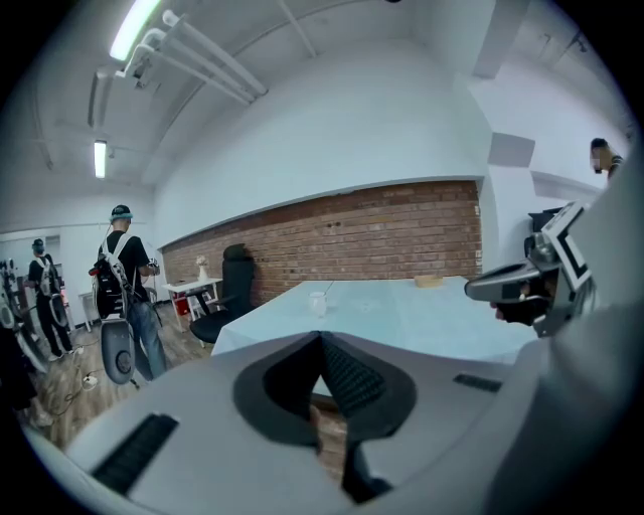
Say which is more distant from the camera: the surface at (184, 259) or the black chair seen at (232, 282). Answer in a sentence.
The surface at (184, 259) sits farther back.
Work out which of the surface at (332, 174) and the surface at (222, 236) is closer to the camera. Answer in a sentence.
The surface at (332, 174) is nearer.
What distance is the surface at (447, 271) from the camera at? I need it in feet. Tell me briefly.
2.9 ft.
